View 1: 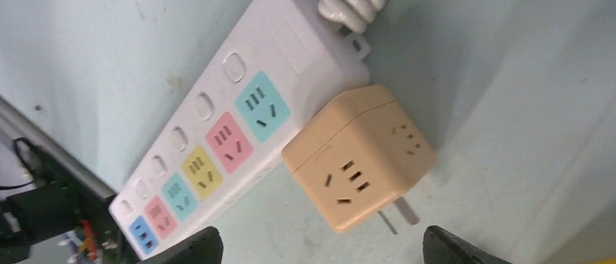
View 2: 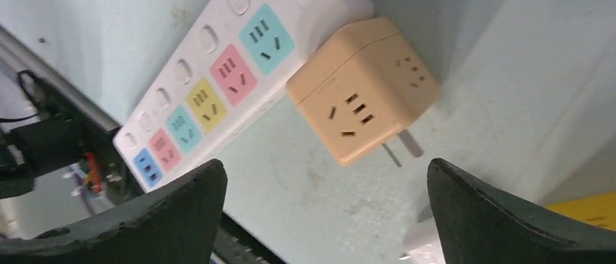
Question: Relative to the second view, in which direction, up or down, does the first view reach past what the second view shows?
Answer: Up

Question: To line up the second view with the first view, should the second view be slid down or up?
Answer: Down

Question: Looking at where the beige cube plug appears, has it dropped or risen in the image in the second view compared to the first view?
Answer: Risen

